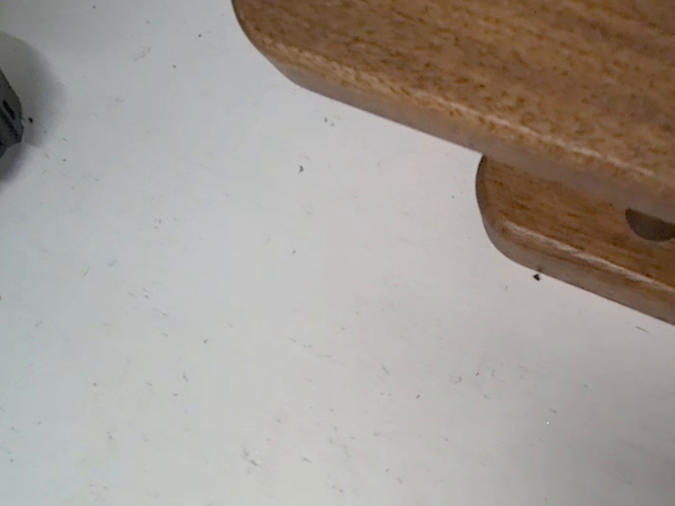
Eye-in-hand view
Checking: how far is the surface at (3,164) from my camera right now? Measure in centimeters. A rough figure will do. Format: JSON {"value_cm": 32}
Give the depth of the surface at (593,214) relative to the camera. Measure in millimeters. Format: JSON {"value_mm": 205}
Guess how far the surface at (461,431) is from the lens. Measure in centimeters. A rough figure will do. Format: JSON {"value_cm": 21}
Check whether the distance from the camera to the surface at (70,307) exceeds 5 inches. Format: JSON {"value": true}
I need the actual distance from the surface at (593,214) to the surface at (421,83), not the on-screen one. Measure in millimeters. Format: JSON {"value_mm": 75}
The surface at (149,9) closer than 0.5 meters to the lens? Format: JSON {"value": true}
